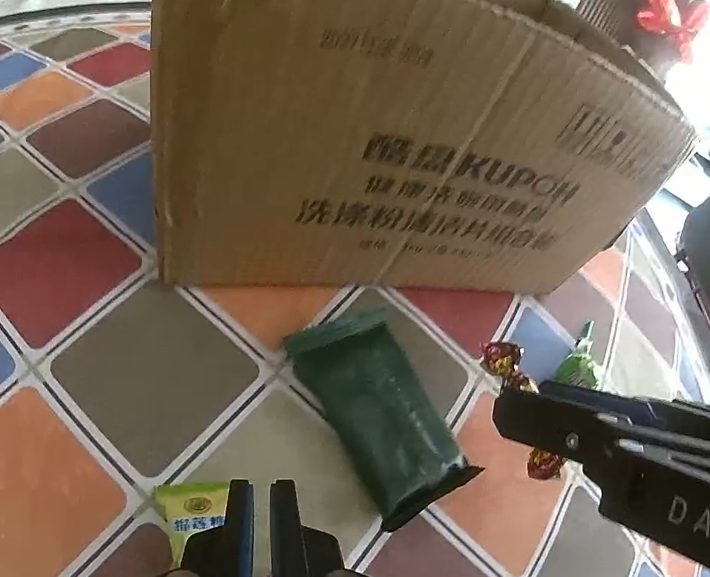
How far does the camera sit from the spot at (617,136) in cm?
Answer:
Around 15.6 cm.
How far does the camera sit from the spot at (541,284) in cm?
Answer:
Around 25.7 cm.
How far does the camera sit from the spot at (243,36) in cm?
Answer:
Around 10.3 cm.
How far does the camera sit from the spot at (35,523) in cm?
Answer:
Around 11.7 cm.
